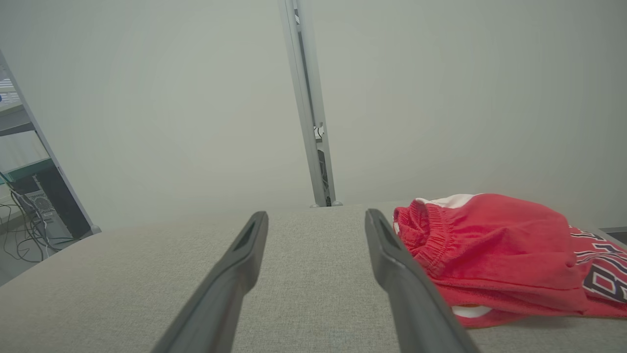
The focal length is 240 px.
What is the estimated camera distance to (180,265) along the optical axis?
0.37m

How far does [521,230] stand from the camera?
217 mm

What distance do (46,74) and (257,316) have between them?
3.551ft

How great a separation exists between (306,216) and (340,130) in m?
0.34

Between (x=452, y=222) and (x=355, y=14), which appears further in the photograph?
(x=355, y=14)

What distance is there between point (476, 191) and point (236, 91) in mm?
757

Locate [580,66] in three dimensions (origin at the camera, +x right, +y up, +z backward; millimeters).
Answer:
(646, 266, -549)

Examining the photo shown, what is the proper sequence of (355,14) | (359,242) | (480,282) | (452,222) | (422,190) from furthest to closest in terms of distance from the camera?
(422,190)
(355,14)
(359,242)
(452,222)
(480,282)

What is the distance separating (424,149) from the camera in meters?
0.69

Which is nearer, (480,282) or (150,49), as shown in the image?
(480,282)

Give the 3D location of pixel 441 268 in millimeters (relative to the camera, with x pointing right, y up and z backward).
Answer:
(117, -84, -220)

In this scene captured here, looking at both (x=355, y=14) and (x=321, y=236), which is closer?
(x=321, y=236)

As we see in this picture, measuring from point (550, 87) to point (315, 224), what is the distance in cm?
67.9

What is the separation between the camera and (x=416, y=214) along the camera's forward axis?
285 millimetres

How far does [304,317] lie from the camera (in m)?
0.25

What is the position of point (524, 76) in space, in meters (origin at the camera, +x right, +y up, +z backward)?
(0.523, 0.247, -0.579)

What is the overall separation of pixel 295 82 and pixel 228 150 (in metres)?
0.30

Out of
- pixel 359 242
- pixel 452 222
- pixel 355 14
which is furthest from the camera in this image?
pixel 355 14

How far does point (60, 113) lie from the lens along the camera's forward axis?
2.633 feet

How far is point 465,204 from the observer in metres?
0.28

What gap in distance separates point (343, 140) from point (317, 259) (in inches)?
17.84

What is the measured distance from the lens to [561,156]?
2.063ft

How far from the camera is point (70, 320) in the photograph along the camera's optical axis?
0.980ft
